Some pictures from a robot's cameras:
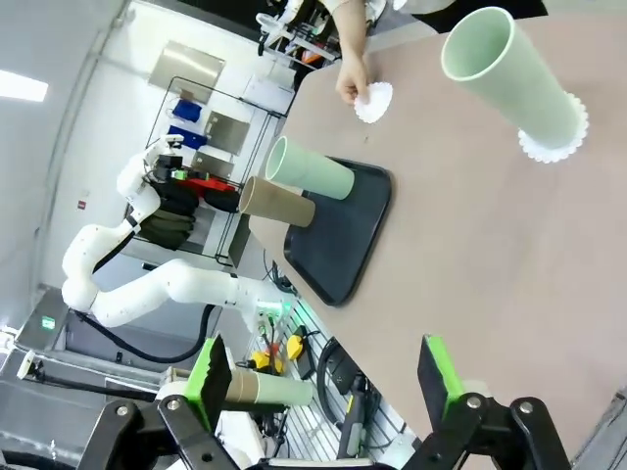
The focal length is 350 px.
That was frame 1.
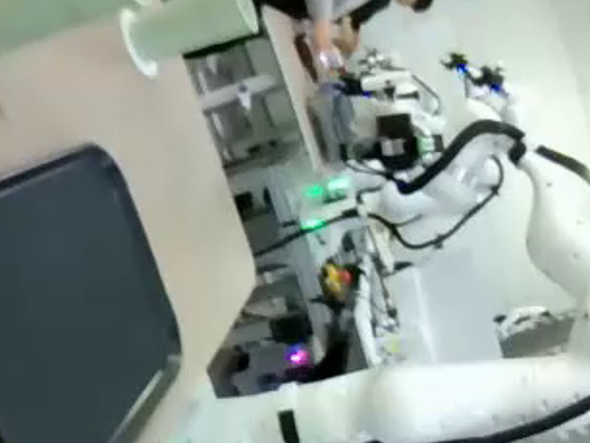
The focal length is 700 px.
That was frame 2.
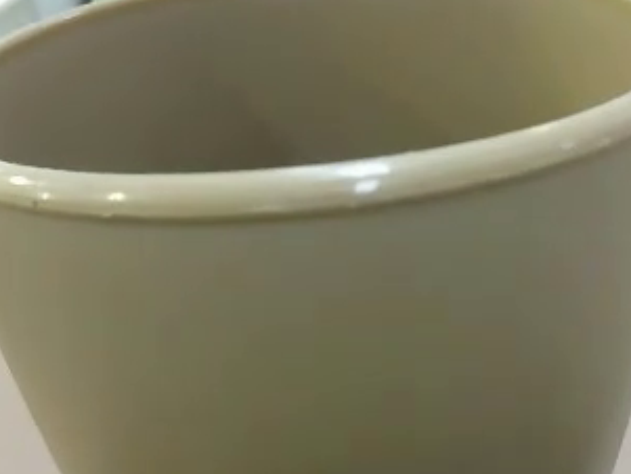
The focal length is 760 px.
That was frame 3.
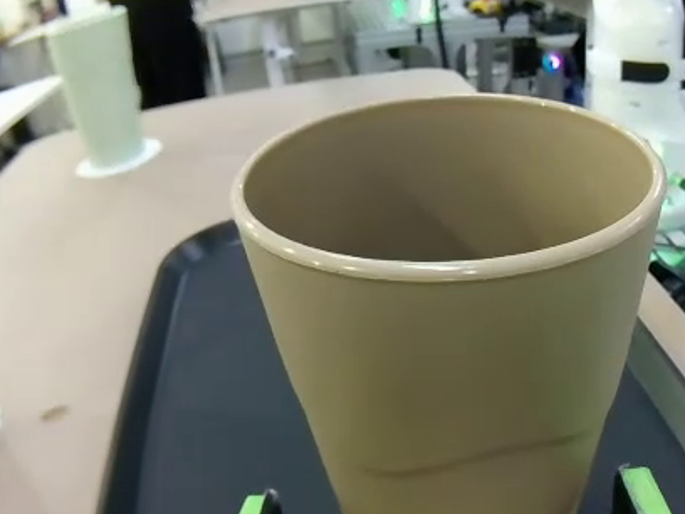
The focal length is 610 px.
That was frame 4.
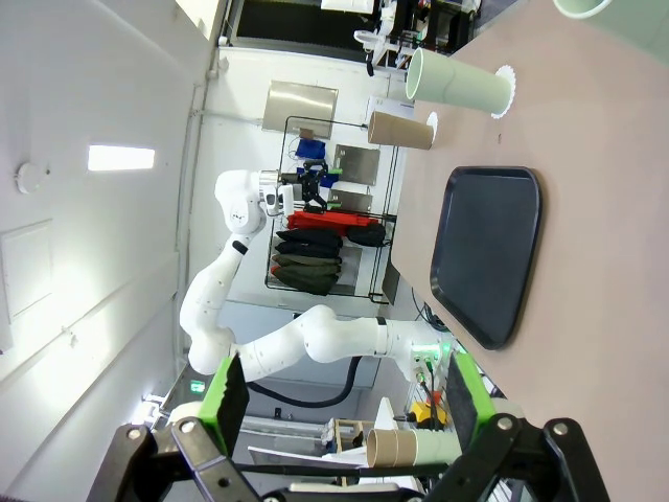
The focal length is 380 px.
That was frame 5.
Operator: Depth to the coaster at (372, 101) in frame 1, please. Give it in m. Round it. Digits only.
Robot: 0.7
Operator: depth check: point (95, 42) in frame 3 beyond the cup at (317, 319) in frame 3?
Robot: Yep.
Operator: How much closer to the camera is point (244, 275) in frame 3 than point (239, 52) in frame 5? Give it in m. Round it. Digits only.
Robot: 3.9
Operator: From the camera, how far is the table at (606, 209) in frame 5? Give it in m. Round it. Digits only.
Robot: 0.3
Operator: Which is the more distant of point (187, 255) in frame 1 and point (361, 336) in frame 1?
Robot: point (187, 255) in frame 1
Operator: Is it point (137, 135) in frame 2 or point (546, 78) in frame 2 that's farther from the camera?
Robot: point (546, 78) in frame 2
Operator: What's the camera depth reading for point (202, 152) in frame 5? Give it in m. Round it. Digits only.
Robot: 4.2
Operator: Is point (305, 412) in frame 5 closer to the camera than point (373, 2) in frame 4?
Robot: Nope.
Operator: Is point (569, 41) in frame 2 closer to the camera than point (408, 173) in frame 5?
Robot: Nope.
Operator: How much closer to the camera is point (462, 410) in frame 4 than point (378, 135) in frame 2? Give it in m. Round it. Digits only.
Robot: 0.9
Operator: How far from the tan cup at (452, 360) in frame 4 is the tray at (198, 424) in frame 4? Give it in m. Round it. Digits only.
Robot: 0.2
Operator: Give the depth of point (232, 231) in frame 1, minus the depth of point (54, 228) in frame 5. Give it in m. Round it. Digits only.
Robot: 2.5
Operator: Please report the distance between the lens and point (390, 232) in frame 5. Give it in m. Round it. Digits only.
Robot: 4.4
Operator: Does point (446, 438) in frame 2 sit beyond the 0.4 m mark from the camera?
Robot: Yep.
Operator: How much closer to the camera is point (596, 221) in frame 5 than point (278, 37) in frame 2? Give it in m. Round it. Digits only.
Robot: 2.0
